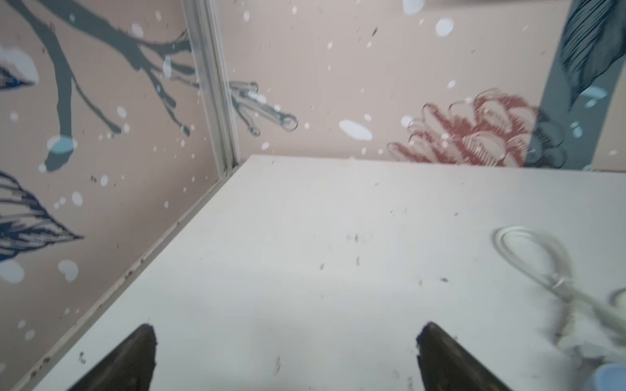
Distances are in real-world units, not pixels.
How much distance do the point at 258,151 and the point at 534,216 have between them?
46.1cm

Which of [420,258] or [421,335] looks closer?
[421,335]

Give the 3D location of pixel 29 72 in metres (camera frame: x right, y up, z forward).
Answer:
(-0.280, 0.113, 0.233)

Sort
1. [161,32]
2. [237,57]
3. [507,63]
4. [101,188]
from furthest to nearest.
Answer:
[237,57]
[507,63]
[161,32]
[101,188]

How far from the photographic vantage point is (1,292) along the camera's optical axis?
0.754 ft

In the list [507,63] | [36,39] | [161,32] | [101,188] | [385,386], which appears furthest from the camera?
[507,63]

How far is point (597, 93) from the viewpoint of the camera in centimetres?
43.7

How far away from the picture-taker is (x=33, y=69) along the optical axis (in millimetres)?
237

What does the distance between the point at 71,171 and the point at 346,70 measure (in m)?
0.428

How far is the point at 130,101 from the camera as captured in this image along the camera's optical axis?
1.140ft

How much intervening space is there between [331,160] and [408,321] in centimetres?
32.5

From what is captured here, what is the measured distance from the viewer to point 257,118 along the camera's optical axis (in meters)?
0.545

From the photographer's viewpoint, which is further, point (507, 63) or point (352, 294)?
point (507, 63)

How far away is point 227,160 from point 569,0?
1.945ft

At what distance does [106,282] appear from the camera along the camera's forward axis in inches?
13.19

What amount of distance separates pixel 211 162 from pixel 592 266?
565 millimetres

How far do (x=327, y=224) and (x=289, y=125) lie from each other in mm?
253

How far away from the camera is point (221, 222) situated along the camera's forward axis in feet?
1.226

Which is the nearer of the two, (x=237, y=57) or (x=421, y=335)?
(x=421, y=335)

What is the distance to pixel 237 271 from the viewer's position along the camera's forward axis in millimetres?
301

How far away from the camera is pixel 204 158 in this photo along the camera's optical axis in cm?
52.8

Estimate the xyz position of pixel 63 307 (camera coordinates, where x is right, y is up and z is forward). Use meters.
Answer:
(-0.285, -0.120, 0.286)

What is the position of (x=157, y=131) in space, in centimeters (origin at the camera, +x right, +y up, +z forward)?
(-24.7, 9.5, 40.1)
